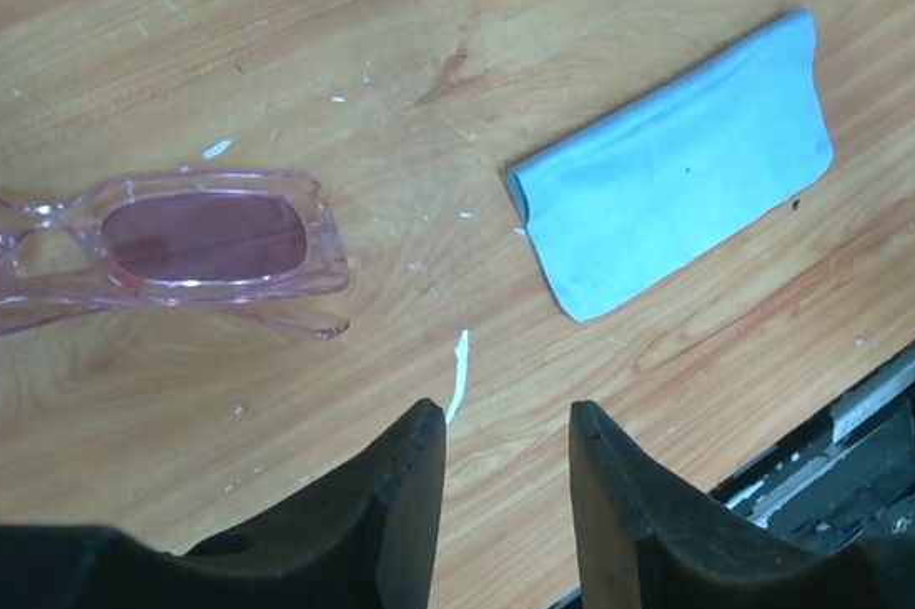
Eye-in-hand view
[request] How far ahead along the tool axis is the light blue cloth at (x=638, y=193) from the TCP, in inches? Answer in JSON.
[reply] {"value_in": 5.0}
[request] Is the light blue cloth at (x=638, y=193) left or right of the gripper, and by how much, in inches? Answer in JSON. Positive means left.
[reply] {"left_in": -1.8}
